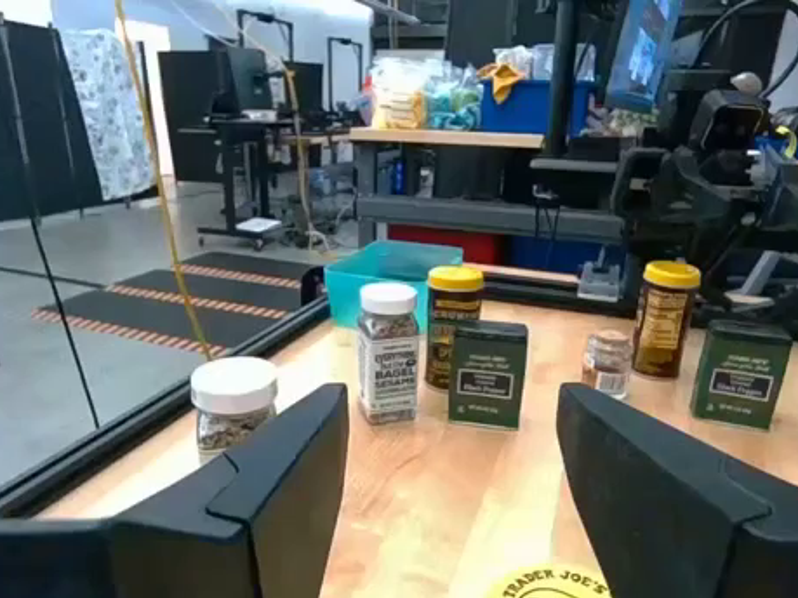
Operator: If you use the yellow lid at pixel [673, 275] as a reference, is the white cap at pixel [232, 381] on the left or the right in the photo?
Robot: left
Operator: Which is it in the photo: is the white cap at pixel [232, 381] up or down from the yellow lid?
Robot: down
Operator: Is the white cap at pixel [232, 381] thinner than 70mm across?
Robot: yes
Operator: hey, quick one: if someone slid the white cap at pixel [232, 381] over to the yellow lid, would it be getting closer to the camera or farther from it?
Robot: farther
